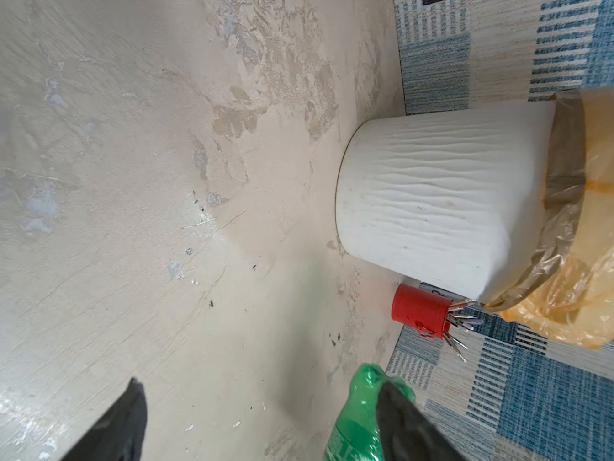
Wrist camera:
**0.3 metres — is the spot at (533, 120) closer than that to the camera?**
No.

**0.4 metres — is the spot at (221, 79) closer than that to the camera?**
Yes.

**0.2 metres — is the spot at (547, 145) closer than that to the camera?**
No.

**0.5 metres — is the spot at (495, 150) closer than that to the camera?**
Yes.

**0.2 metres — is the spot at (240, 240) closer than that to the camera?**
No.

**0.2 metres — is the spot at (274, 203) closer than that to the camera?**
No.

